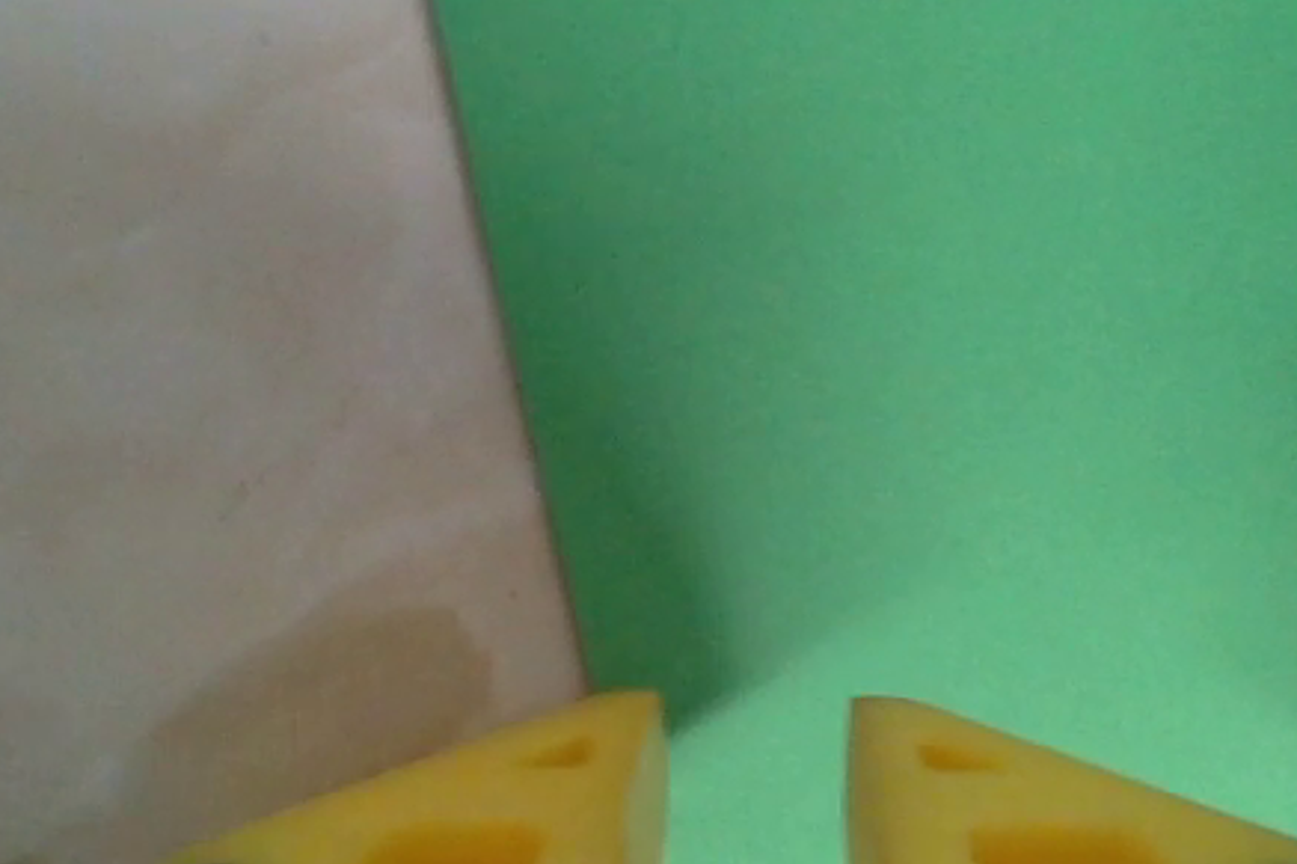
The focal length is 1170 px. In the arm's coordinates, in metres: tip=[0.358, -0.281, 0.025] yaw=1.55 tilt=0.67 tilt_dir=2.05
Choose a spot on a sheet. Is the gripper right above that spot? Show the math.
Sheet: pixel (942, 227)
Spot straight below the gripper: (685, 702)
Error right in the image ≈ 0.026 m
Error up in the image ≈ 0.041 m
Image right, in the arm's axes = (cos(yaw), sin(yaw)) = (cos(1.55), sin(1.55)) = (0.021, 1.000)
Image up, in the arm's axes = (-sin(yaw), cos(yaw)) = (-1.000, 0.021)
Move = error right × image right + error up × image up = 0.026 × (0.021, 1.000) + 0.041 × (-1.000, 0.021) = (-0.040, 0.027) m
New position = tip + move = (0.358, -0.281) + (-0.040, 0.027) = (0.318, -0.254) m
Length of the move = √((-0.040)² + 0.027²) = 0.048 m
Lined up (within 0.02 m)? 0.048 ≥ 0.02, so no
